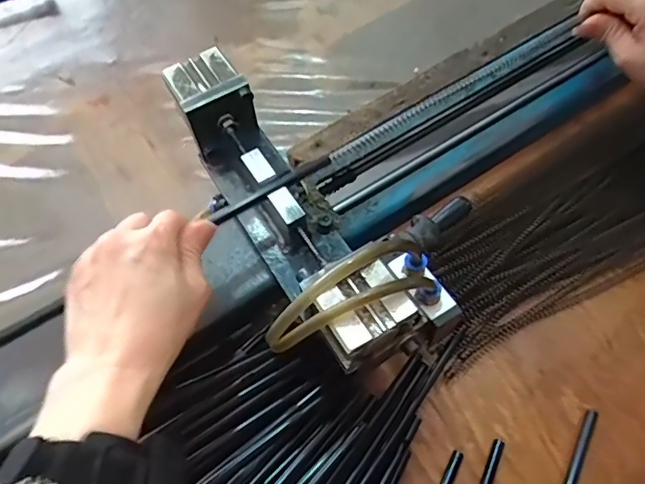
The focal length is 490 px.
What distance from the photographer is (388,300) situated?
0.297 metres

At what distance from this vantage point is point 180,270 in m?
0.297

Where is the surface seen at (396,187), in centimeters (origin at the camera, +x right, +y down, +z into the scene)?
(6.5, -4.8, 42.9)

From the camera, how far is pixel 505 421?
41.4cm

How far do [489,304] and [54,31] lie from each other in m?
0.650

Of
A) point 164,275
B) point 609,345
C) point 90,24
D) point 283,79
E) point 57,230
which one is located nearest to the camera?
point 164,275

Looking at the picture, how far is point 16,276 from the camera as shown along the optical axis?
19.54 inches

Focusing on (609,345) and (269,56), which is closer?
(609,345)

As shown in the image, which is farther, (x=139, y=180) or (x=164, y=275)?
(x=139, y=180)

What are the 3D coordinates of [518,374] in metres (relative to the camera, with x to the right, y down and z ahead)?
(0.172, 0.116, 0.432)

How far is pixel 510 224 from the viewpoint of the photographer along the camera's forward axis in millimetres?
479

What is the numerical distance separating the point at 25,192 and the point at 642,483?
25.27 inches

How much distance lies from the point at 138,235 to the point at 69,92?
407 mm

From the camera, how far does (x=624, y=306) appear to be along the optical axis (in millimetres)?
445

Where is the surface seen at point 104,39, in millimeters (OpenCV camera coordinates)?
(-286, -267, 647)

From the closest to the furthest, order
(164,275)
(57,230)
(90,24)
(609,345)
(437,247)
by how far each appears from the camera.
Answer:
1. (164,275)
2. (437,247)
3. (609,345)
4. (57,230)
5. (90,24)

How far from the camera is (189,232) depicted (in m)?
0.329

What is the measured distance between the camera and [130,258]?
283 mm

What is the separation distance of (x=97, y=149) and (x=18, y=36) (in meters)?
0.252

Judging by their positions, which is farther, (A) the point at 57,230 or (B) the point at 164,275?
(A) the point at 57,230

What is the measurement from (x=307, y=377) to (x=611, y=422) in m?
0.258

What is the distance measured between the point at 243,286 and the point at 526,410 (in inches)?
10.30

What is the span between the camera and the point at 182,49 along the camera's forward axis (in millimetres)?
621
